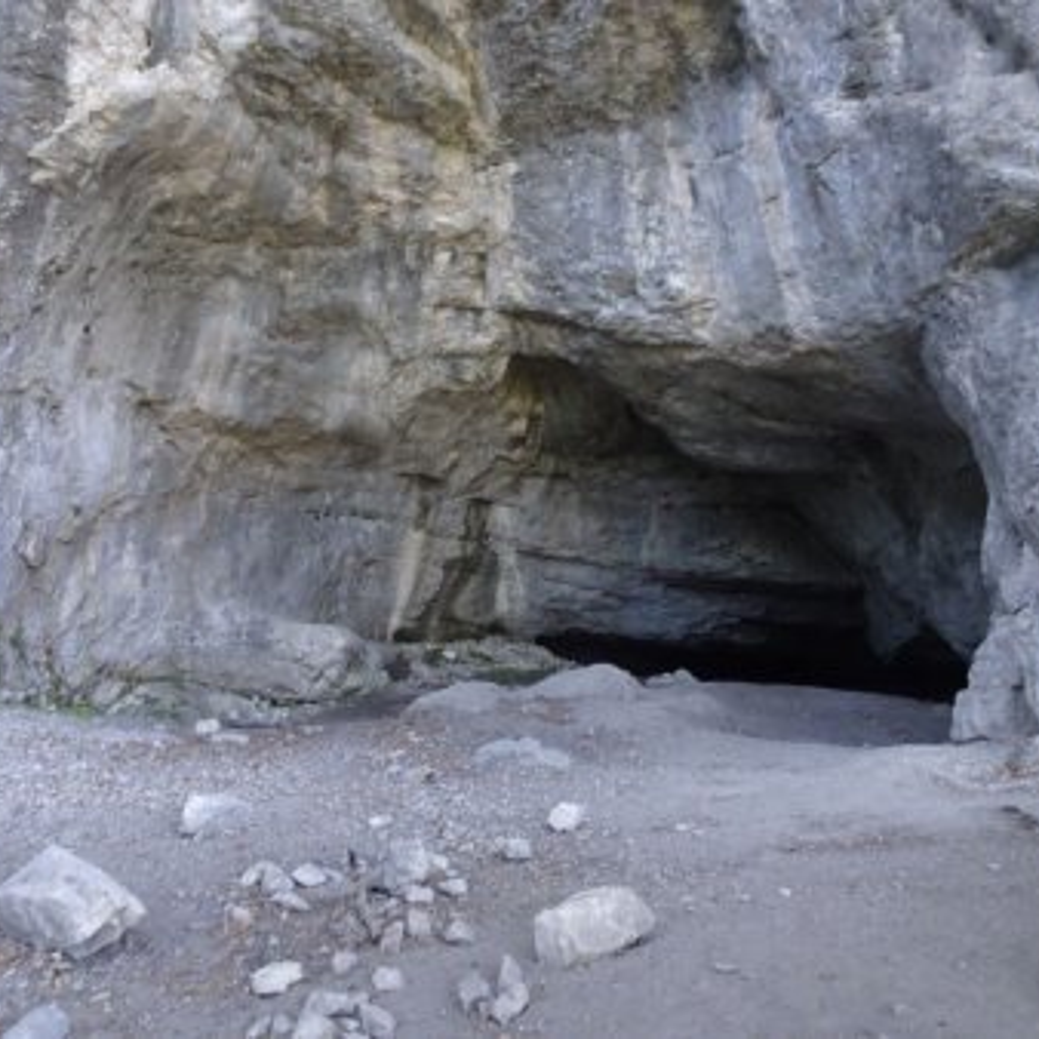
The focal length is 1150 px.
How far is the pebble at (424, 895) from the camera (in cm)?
409.8
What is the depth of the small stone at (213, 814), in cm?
502.7
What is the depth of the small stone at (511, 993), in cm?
339.3
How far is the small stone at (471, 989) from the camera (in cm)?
344.5
